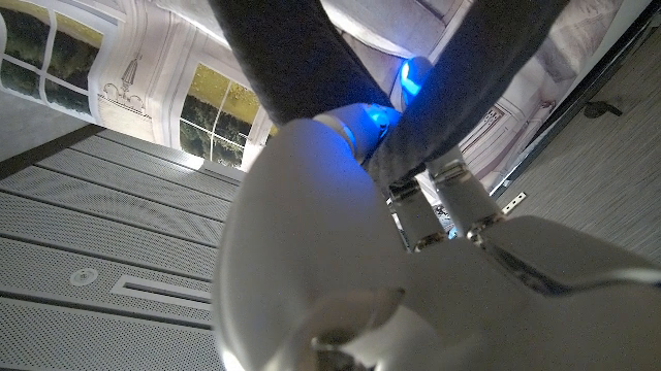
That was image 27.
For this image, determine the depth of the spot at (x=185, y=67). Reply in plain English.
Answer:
Estimated at 0.52 meters.
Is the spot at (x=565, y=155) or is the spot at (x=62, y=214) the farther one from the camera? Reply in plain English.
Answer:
The spot at (x=565, y=155) is farther.
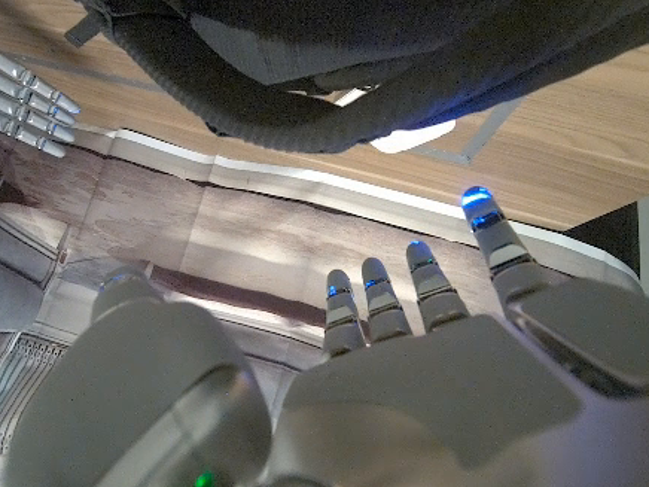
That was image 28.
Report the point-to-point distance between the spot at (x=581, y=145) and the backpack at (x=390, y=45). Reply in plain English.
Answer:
Straight line: 0.29 meters.
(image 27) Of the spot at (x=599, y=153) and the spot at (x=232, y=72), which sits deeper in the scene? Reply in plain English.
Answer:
I think the spot at (x=599, y=153).
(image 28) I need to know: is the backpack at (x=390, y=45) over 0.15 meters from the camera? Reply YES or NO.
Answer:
YES.
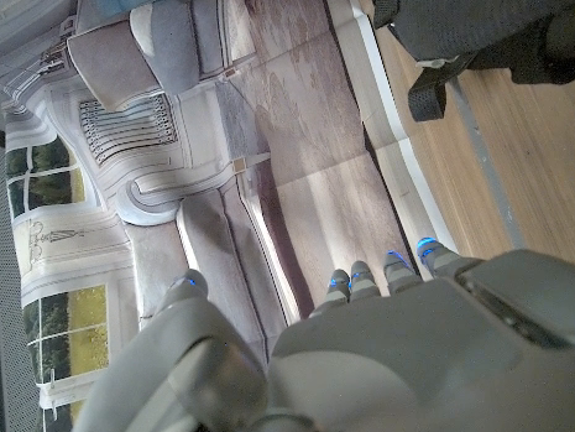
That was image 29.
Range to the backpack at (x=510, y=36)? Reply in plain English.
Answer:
Somewhere near 0.15 meters.
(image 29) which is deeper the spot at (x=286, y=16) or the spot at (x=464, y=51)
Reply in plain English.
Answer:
The spot at (x=286, y=16), I'd say.
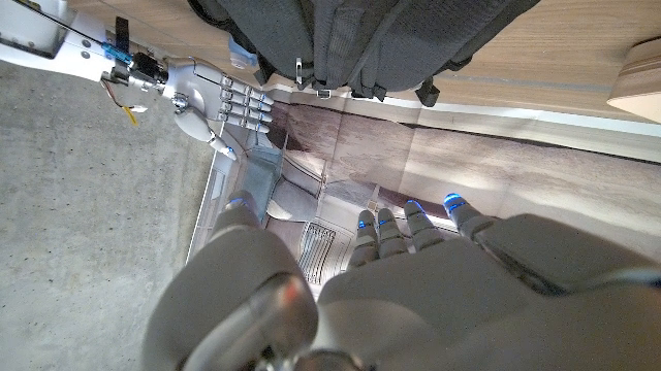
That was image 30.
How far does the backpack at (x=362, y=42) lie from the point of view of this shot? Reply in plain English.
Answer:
About 0.22 meters.
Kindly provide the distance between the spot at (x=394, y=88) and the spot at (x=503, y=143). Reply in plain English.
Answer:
Close to 0.29 meters.
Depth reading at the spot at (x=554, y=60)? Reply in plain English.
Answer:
Estimated at 0.28 meters.
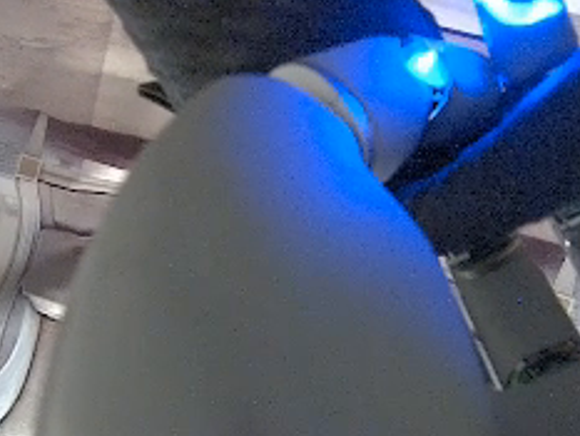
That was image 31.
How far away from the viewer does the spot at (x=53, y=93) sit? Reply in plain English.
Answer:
It's 0.65 meters away.
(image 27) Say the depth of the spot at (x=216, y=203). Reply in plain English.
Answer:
Depth: 1.51 meters.
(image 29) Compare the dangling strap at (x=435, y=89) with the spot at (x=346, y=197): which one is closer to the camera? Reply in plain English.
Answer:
the dangling strap at (x=435, y=89)
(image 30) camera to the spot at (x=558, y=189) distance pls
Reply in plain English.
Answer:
I'd estimate 0.47 meters.
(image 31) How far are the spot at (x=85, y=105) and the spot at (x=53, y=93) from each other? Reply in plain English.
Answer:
They're about 0.05 meters apart.
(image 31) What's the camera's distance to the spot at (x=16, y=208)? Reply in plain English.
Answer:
I'd say 0.66 meters.
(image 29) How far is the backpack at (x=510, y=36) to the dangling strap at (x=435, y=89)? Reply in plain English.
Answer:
Close to 0.06 meters.
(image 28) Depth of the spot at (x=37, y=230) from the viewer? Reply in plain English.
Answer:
0.61 meters.
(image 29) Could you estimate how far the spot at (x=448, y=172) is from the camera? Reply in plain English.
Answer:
Maybe 0.33 meters.
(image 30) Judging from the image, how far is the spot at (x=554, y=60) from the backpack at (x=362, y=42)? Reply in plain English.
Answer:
That's roughly 0.26 meters.
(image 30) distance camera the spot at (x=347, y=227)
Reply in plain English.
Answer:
Roughly 0.74 meters from the viewpoint.
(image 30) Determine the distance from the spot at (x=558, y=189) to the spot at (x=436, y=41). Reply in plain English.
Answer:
Estimated: 0.45 meters.
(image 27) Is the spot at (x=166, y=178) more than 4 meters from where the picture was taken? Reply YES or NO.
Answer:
NO.
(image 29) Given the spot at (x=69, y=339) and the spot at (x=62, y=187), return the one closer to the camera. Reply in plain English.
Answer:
The nearer one is the spot at (x=69, y=339).
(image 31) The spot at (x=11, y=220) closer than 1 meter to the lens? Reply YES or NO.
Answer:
YES.
